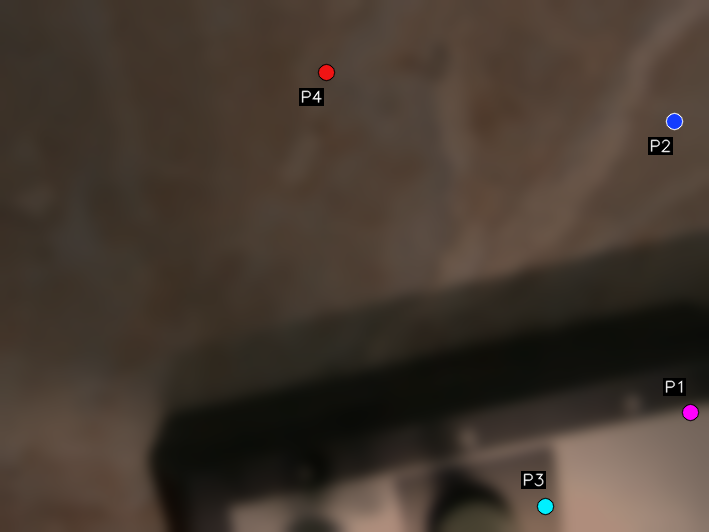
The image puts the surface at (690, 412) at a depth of 0.11 m.
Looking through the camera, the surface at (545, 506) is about 0.11 m away.
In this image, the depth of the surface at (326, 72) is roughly 0.11 m.
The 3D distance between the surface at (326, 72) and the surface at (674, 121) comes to 0.07 m.
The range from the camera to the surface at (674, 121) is 0.12 m.
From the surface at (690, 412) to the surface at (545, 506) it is 0.03 m.
